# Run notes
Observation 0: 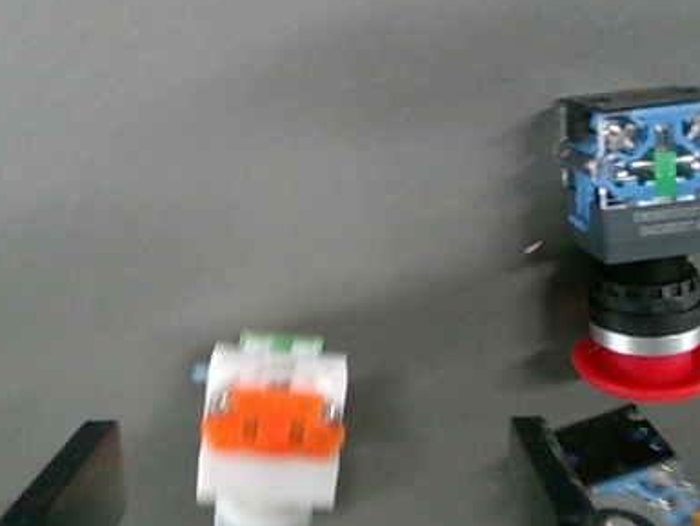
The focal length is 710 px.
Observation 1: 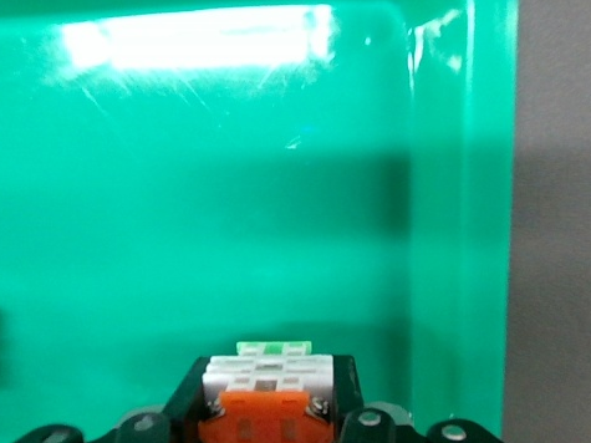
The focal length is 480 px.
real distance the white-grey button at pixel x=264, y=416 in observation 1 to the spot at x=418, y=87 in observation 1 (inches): 4.3
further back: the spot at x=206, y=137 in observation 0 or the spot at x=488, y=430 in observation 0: spot at x=488, y=430 in observation 0
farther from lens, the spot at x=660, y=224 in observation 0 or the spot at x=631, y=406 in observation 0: spot at x=631, y=406 in observation 0
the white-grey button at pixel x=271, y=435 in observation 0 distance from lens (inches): 7.2
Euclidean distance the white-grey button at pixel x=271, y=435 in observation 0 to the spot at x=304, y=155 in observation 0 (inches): 2.9
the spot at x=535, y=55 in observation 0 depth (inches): 7.1
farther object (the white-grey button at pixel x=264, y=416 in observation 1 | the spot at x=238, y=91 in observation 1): spot at x=238, y=91 in observation 1
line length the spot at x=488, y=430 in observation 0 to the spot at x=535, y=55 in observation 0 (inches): 4.5
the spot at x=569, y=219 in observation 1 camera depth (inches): 6.5
